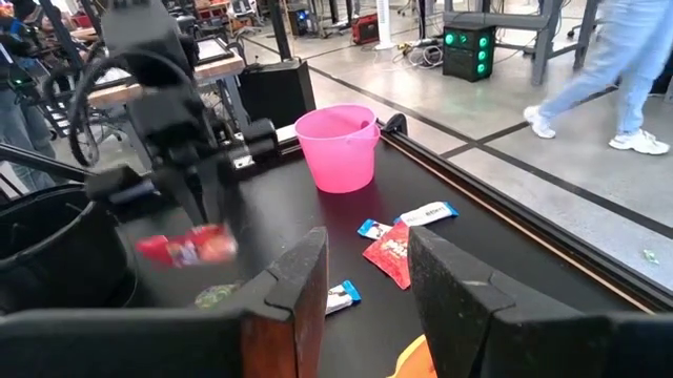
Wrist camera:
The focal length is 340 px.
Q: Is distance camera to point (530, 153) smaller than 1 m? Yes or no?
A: no
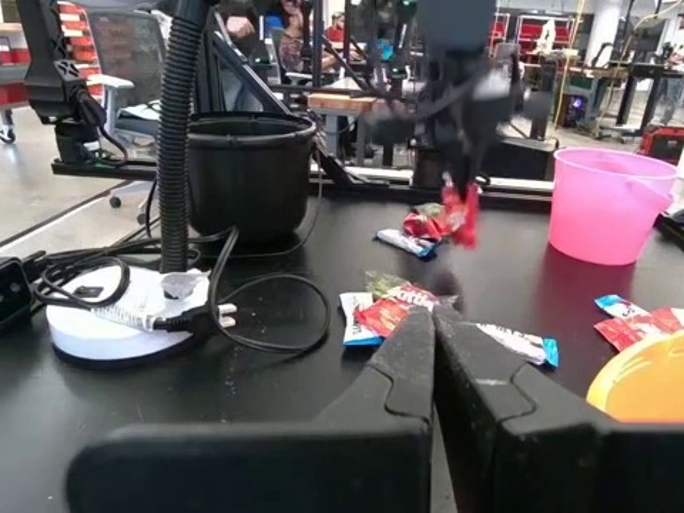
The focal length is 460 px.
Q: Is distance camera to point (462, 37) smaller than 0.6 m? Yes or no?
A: yes
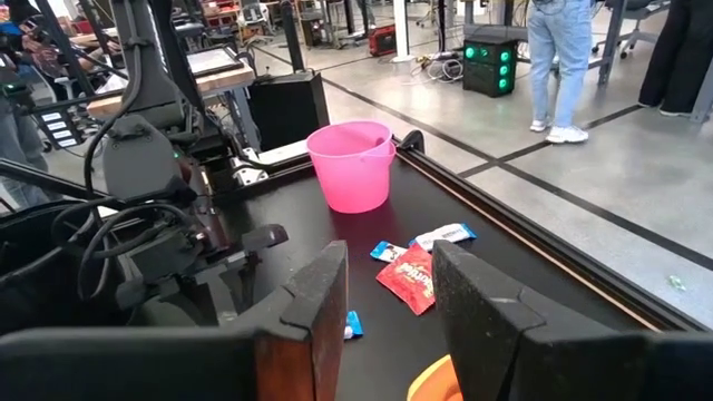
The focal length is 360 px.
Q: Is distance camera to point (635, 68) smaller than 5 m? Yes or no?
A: yes
